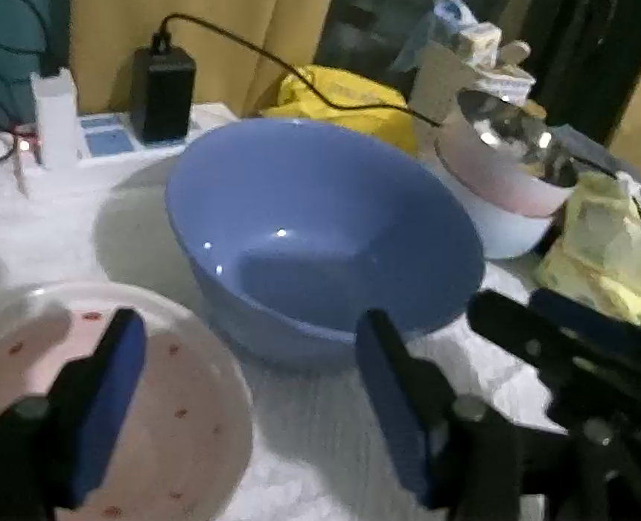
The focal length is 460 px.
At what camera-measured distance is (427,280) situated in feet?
0.839

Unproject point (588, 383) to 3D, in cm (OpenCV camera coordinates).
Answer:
(7.8, 3.7, 11.2)

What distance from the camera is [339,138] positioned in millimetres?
276

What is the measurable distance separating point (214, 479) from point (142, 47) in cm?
30.5

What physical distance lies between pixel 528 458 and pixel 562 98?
1085 mm

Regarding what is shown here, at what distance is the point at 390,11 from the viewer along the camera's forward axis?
2.439 ft

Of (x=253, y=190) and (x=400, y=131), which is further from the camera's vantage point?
(x=400, y=131)

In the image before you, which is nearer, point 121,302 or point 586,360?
point 586,360

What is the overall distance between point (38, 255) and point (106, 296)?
0.332 ft

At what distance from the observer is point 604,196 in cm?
29.1

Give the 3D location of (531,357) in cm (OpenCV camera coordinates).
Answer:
(7.7, 3.6, 15.0)

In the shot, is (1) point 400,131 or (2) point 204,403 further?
(1) point 400,131

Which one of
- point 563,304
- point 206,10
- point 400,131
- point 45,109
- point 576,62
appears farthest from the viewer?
point 576,62

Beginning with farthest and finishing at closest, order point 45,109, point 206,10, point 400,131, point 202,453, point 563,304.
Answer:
point 400,131 → point 206,10 → point 45,109 → point 563,304 → point 202,453

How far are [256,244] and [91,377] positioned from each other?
0.205 metres

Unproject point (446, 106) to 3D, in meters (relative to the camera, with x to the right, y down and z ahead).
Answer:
(0.129, -0.148, 0.425)

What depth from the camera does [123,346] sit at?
3.86 inches

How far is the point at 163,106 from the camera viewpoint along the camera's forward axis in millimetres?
297

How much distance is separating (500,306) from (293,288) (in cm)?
13.8

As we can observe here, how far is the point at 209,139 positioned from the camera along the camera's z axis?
9.06 inches

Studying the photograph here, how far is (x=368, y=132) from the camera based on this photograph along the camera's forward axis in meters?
0.371

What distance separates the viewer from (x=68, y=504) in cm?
6.2

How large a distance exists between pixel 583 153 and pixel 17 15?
1.826ft
